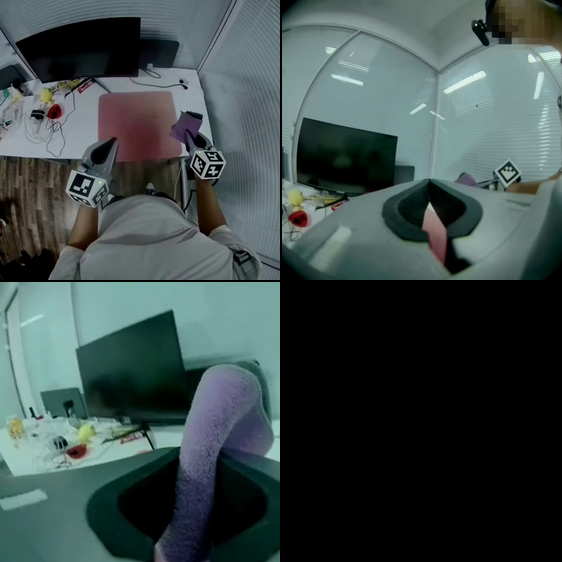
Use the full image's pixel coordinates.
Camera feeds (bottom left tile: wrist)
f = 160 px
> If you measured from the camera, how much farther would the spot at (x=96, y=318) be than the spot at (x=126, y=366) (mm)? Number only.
251
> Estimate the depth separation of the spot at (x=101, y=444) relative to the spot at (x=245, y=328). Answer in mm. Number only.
431
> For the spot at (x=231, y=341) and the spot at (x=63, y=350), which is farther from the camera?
spot at (x=63, y=350)
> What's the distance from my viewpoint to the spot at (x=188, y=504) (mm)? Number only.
98
